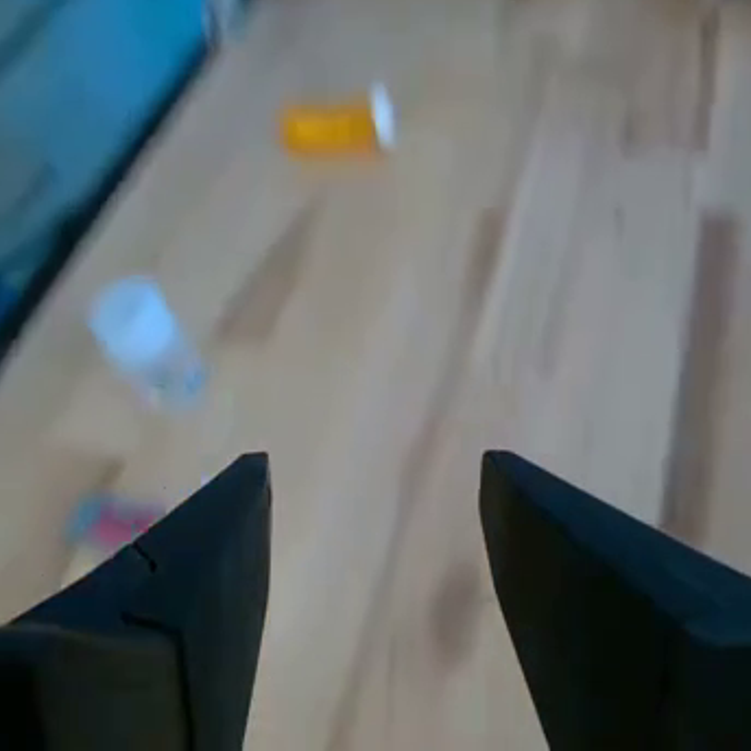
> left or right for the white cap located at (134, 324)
Left
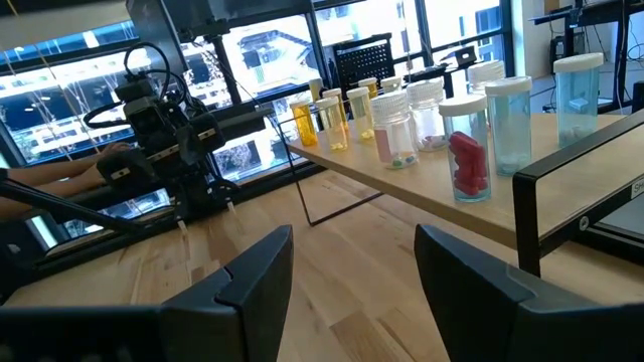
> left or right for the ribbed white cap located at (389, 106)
Right
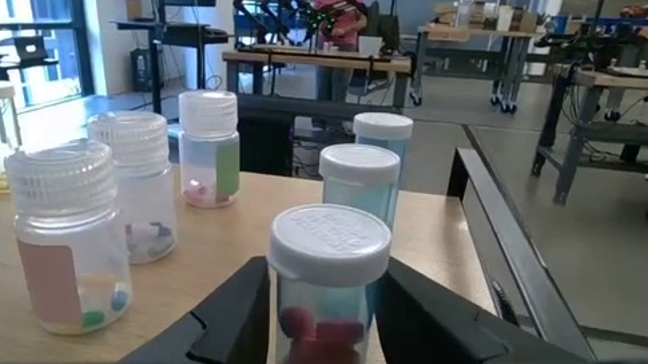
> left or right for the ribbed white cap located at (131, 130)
Left
